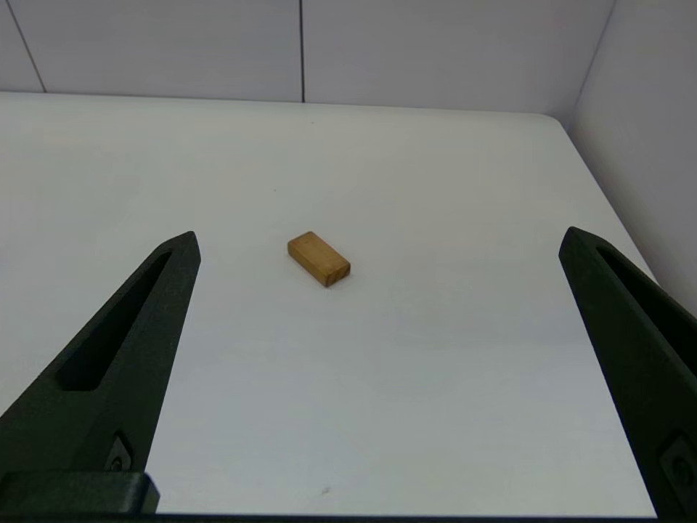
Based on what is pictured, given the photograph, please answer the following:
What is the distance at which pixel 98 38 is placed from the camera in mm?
661

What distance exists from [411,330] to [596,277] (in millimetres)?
284

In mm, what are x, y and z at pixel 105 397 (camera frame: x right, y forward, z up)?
(-39, 73, -22)

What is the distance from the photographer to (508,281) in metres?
0.438

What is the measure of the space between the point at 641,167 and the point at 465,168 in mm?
192

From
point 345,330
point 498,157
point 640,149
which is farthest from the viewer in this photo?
point 498,157

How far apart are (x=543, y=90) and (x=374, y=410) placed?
0.577m

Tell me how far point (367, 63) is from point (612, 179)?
362mm

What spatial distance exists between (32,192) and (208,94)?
0.300m

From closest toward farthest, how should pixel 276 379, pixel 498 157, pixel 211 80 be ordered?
pixel 276 379 < pixel 498 157 < pixel 211 80

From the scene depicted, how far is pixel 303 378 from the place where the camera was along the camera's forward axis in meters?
0.350

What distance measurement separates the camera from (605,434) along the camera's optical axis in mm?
322

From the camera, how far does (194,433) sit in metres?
0.313

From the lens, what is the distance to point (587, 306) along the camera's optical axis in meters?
0.113

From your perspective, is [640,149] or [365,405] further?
[640,149]

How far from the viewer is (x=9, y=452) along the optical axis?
0.064m

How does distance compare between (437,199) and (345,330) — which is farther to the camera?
(437,199)

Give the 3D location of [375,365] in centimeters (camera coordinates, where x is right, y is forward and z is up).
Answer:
(2.0, 36.0, -8.0)

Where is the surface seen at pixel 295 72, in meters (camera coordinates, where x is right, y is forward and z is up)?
(-0.079, 0.688, 0.277)

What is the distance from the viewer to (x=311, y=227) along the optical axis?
491 millimetres

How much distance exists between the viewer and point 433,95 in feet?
2.322

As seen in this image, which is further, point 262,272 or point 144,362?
point 262,272

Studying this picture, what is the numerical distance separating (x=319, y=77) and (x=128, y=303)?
2.163 feet
